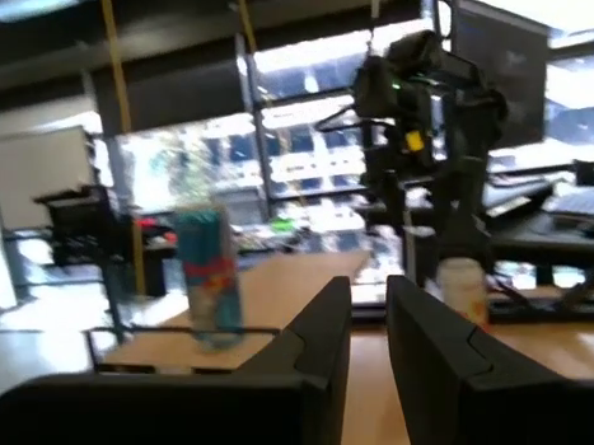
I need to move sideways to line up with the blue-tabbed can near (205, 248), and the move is twelve centimetres left.
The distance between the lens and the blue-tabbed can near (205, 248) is thirty-six centimetres.
